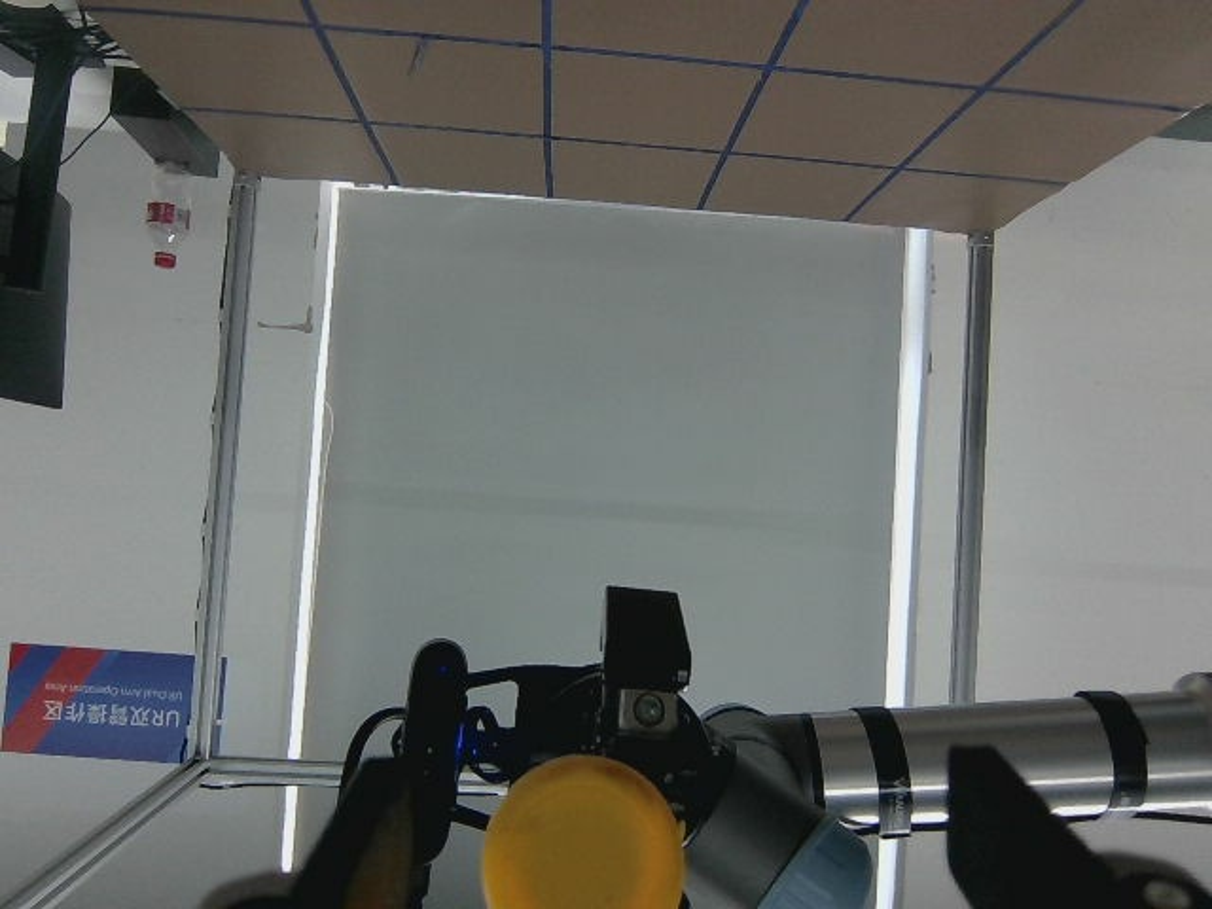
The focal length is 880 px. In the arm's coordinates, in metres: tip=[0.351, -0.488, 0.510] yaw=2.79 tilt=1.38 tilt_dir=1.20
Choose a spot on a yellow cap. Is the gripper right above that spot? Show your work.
Yellow cap: at (582, 834)
Where the gripper would land: above the image
Offset right in the image ≈ -0.016 m
Offset up in the image ≈ -0.025 m
Image right, in the arm's axes = (cos(yaw), sin(yaw)) = (cos(2.79), sin(2.79)) = (-0.939, 0.344)
Image up, in the arm's axes = (-sin(yaw), cos(yaw)) = (-0.344, -0.939)
Move = offset right · image right + offset up · image up = -0.016 · (-0.939, 0.344) + (-0.025) · (-0.344, -0.939) = (0.024, 0.018) m
Target = tip + move = (0.351, -0.488) + (0.024, 0.018) = (0.375, -0.470) m
Distance to move = √(0.024² + 0.018²) = 0.030 m
Lined up (within 0.02 m)? 0.030 ≥ 0.02, so no
